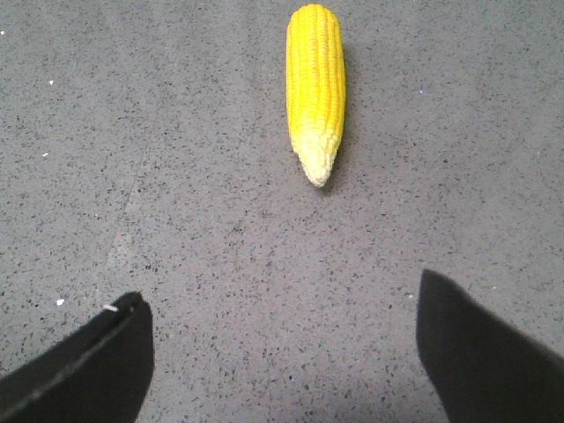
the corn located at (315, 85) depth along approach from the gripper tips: 23.6 cm
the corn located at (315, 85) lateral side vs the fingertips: right
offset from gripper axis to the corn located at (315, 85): right: 2.3 cm, then up: 3.8 cm
